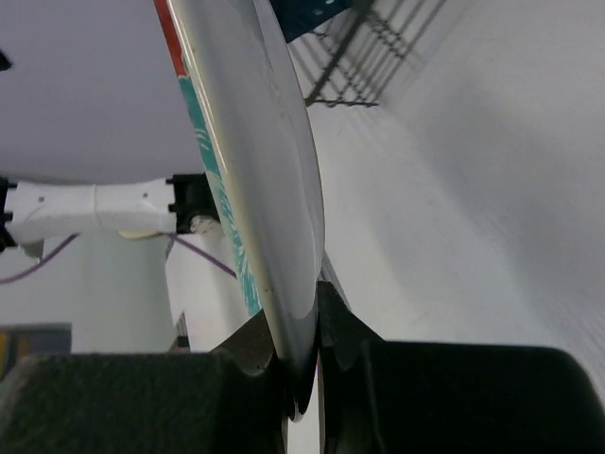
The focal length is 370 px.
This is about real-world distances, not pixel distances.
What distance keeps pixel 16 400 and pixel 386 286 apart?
1.296 ft

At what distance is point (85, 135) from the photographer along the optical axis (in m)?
0.72

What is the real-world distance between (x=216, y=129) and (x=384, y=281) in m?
0.36

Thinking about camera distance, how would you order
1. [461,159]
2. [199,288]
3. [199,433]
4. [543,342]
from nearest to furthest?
1. [199,433]
2. [543,342]
3. [461,159]
4. [199,288]

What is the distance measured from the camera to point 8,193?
44.6 cm

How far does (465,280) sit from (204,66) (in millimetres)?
319

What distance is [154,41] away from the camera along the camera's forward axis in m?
0.63

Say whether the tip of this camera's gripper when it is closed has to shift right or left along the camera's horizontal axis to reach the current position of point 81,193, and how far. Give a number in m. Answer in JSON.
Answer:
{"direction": "left", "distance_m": 0.287}

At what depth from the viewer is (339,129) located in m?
0.50

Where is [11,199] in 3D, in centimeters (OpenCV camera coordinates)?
(-35.6, -3.7, 44.3)

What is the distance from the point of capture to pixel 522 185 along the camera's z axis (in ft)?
0.98

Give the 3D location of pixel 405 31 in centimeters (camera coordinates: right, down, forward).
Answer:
(11.0, -22.1, 41.2)

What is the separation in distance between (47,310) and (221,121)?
218.0 cm

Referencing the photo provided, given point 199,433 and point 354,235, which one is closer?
point 199,433

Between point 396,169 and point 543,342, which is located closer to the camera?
point 543,342

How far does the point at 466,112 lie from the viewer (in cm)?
34.5

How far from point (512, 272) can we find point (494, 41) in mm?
204

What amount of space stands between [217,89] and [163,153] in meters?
0.81

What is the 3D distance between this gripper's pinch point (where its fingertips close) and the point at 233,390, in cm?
11.1

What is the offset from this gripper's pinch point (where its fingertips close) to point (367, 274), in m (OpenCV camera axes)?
(0.072, 0.029, 0.284)

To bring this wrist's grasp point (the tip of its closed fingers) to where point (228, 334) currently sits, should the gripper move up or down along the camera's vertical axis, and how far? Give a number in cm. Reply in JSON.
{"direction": "down", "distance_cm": 17.8}

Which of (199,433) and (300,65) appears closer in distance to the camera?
(199,433)

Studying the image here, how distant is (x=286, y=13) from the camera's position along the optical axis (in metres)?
0.44

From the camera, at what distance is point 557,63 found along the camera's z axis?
0.932 ft

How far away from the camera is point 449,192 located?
1.159 ft

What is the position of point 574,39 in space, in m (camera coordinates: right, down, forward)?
(0.201, -0.143, 0.276)

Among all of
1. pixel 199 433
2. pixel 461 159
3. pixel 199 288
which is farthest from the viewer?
pixel 199 288
